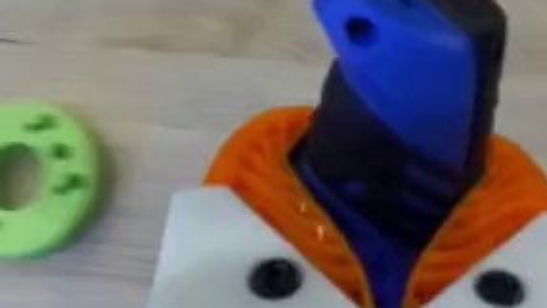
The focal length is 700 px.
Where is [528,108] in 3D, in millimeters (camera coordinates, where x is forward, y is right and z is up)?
(412, 157, 28)

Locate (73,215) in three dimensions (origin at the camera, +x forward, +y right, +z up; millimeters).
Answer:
(414, -109, -33)

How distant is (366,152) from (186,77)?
29.9 centimetres

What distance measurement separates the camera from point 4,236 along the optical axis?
1.371ft

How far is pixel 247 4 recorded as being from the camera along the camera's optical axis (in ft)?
1.498

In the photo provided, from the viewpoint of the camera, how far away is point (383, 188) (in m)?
0.165

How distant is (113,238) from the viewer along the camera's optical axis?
428 millimetres

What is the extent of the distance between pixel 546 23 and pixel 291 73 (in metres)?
0.166

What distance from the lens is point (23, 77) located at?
0.464 meters

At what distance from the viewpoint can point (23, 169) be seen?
0.436m

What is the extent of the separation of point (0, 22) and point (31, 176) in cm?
11.3

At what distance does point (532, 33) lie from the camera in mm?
424

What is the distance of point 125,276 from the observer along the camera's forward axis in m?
0.420

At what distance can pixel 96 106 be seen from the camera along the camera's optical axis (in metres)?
0.452

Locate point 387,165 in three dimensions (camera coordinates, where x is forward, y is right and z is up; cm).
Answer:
(16.3, 2.7, -0.3)
